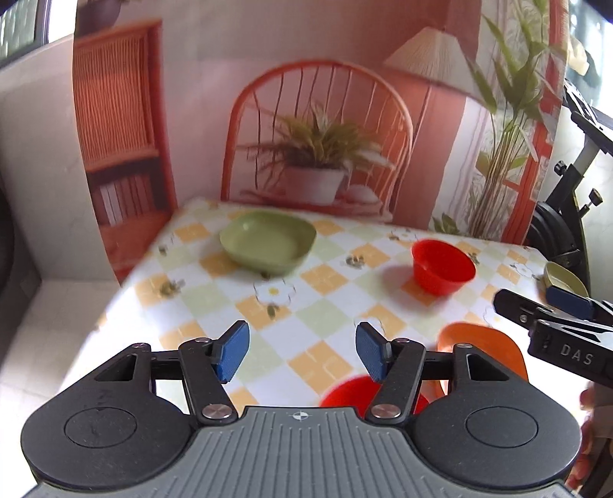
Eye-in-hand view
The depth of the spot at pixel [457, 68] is 0.468 meters.
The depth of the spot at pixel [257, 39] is 0.416 meters.
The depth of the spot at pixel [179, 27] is 0.368 meters.
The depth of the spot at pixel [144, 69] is 0.408 meters.
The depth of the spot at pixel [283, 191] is 0.669 meters.
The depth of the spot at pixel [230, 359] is 0.101 meters.
